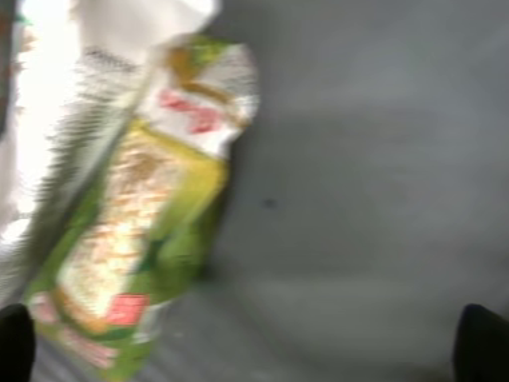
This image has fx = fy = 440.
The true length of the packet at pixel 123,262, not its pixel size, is 5.3 in.
